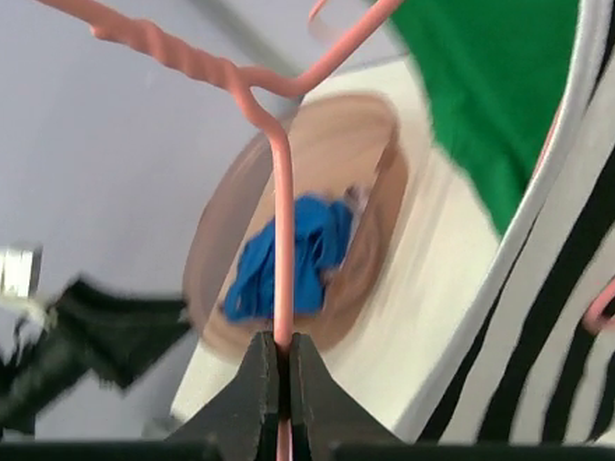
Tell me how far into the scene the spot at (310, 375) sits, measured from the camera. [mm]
The spot at (310, 375) sits about 105 millimeters away.
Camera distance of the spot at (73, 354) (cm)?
I'd estimate 48.4 centimeters.
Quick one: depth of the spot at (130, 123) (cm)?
It's roughly 92.6 centimeters from the lens.
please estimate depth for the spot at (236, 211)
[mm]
957 millimeters from the camera.
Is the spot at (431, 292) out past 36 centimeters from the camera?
yep
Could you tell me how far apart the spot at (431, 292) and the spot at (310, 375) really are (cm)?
Best guess: 61.8 centimeters.
